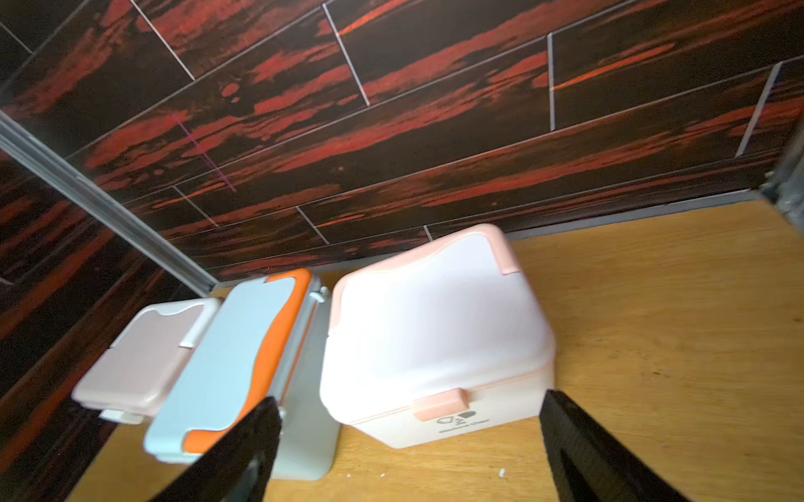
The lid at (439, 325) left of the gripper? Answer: No.
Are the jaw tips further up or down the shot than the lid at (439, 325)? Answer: Down.
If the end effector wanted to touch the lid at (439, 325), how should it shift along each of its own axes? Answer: Right by 2.8 cm, then down by 8.2 cm, then forward by 13.5 cm.
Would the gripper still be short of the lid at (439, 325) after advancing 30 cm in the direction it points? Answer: No.
